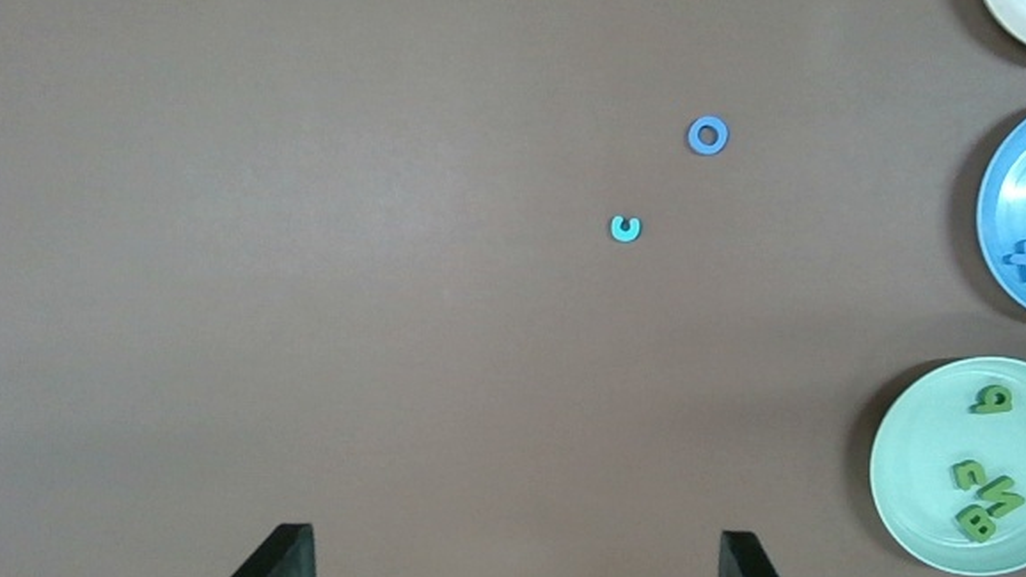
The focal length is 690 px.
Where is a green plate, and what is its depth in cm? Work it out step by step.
Pixel: (987, 448)
Edge pixels: (985, 357), (985, 574)
Size in the image = 574 - 357 = 217 px
Actual size ≈ 19.8 cm
Distance from the camera = focal length × actual size / size in the image = 690 × 19.8 / 217 = 63.0 cm
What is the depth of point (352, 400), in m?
0.645
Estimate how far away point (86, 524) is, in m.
0.666
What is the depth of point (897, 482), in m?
0.619
